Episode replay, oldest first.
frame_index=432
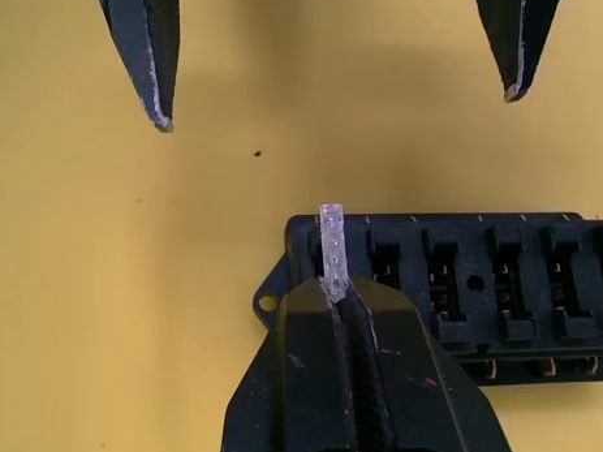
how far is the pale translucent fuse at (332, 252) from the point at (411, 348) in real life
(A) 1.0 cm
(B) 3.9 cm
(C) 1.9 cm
(B)
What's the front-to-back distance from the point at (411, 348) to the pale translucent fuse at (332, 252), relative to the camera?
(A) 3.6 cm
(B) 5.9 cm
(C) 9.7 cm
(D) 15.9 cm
(A)
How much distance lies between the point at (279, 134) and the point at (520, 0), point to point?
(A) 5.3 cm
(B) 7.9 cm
(B)
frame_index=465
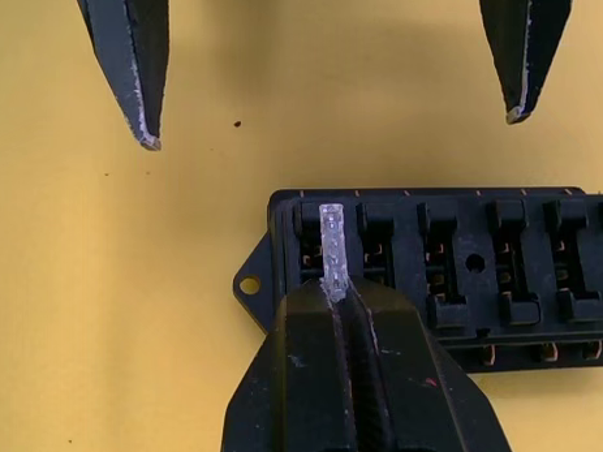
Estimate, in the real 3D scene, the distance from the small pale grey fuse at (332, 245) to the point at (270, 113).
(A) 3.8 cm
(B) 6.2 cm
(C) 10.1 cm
(B)
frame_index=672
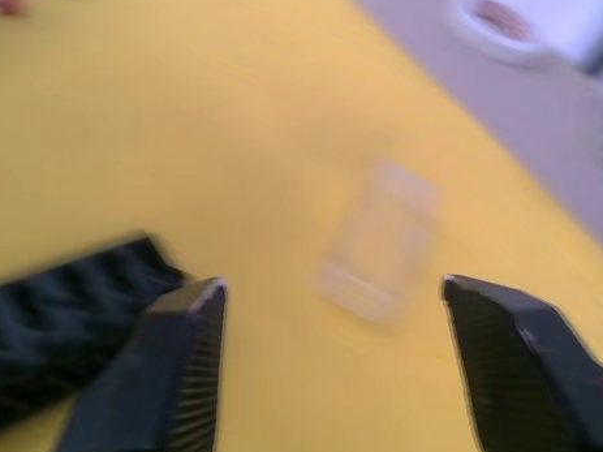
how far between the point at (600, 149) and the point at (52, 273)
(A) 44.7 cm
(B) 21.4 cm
(A)
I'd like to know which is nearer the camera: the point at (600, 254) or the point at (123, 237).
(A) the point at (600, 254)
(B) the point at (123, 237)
(B)
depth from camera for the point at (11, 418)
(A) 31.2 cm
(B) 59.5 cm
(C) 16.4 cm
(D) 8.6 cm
(C)
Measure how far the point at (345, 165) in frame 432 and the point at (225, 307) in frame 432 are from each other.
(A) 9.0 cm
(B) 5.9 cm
(B)
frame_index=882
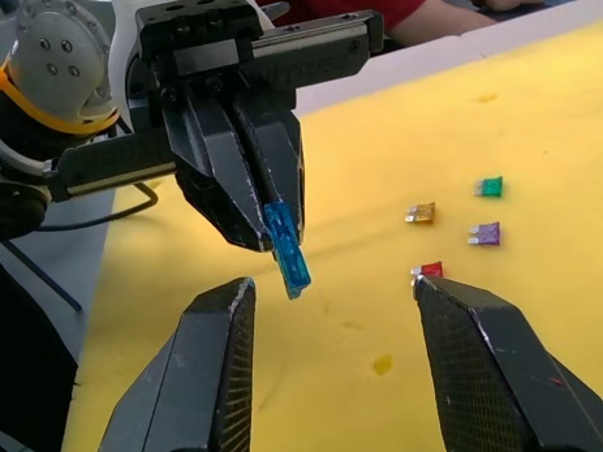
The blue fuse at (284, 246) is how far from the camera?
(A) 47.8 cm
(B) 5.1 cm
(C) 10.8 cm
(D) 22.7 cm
(C)
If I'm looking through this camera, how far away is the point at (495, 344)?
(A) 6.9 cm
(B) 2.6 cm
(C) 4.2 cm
(A)
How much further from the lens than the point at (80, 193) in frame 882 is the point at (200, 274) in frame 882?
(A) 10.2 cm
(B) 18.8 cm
(B)
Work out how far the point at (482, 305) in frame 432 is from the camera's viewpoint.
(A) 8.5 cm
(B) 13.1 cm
(B)
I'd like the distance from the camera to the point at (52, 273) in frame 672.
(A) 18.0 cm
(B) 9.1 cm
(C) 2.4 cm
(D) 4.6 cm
(A)
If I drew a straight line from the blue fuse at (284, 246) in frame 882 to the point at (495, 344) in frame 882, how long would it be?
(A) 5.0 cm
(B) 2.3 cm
(A)
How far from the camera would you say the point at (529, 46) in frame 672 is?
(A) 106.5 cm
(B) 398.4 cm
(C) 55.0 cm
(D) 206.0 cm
(C)
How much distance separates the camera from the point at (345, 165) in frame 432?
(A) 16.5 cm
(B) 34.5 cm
(A)
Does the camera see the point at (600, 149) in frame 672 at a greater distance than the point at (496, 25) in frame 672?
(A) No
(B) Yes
(A)
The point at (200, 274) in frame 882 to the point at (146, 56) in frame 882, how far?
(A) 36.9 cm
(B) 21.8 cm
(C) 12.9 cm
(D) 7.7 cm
(B)
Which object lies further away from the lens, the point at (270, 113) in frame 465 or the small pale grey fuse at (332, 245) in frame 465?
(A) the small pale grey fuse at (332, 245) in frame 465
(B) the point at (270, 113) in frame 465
(B)
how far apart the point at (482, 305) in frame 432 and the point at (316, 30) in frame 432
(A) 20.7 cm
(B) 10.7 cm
(B)
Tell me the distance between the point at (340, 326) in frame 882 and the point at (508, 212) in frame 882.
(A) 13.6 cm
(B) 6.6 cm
(A)
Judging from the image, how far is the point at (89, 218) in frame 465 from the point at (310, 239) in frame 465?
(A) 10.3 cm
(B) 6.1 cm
(B)
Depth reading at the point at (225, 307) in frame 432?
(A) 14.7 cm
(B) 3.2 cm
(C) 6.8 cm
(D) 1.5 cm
(A)
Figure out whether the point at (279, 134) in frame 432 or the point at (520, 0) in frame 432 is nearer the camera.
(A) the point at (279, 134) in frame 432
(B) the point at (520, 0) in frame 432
(B)
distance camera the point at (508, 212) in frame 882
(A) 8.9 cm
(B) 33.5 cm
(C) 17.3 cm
(B)
